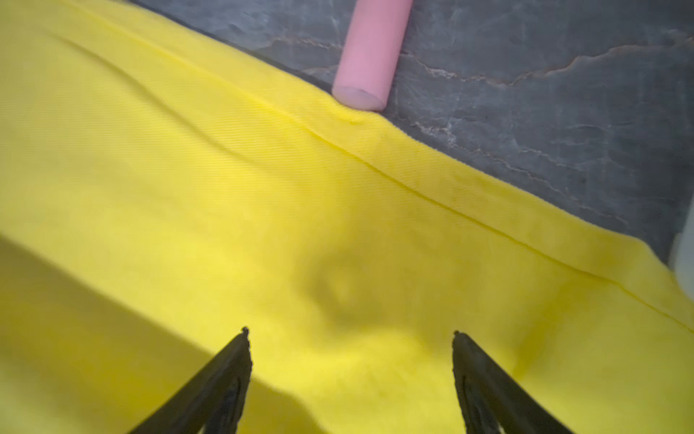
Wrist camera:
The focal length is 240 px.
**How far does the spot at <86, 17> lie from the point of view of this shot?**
131 mm

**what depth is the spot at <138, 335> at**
124 mm

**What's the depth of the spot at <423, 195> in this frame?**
122 mm

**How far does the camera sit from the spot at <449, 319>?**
121 mm

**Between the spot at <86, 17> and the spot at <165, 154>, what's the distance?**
85 mm

